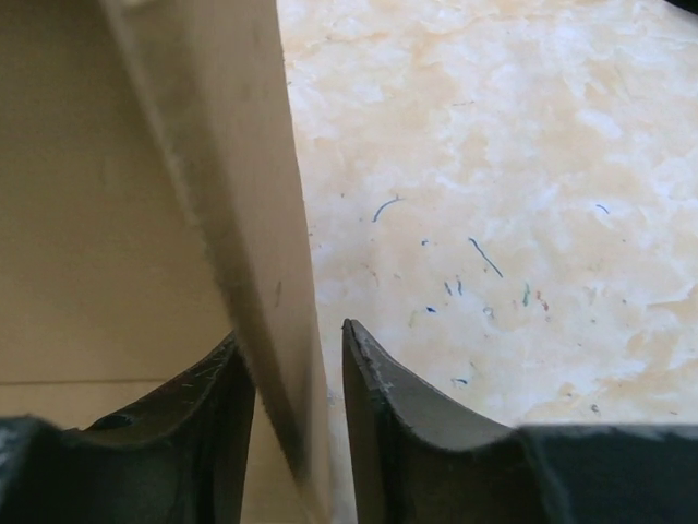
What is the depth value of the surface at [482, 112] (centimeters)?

27 cm.

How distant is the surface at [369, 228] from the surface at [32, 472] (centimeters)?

21 cm.

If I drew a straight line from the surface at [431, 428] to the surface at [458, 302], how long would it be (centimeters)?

15 cm.

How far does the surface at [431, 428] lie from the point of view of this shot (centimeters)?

7 cm.

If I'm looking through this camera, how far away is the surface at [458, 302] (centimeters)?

22 cm.

